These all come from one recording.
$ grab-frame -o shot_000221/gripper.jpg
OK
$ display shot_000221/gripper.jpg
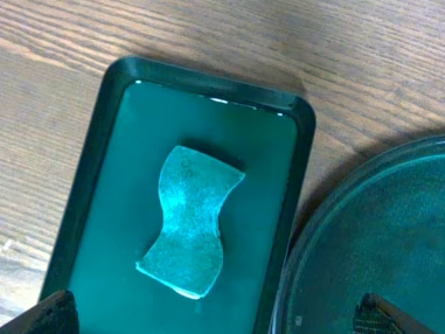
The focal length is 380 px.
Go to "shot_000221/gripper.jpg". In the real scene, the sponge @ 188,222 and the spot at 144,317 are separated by 9.9 centimeters, point to point.
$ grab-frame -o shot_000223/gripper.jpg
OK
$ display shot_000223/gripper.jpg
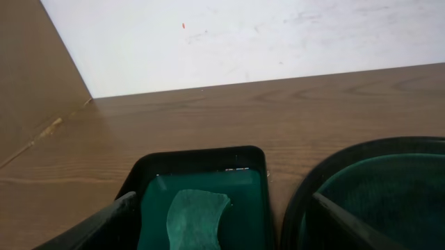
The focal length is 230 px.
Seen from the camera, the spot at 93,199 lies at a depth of 34.3 centimeters.
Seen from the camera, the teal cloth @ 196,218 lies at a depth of 24.8 centimeters.
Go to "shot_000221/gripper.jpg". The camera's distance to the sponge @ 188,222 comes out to 32.1 centimeters.
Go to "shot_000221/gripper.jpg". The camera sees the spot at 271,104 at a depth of 35.4 centimeters.
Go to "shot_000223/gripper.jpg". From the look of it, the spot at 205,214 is 25.2 centimeters from the camera.
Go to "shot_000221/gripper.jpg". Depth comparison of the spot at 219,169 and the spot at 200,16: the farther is the spot at 200,16.
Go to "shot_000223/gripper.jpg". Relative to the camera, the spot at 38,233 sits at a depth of 30.5 centimeters.
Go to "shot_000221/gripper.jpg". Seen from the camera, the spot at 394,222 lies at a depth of 35.0 centimeters.
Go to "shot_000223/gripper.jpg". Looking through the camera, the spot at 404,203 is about 25.0 centimeters away.
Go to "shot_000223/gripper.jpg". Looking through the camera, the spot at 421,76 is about 47.7 centimeters away.
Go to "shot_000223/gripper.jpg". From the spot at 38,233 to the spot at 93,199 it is 7.5 centimeters.
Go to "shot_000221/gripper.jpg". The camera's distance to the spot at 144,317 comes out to 33.7 centimeters.
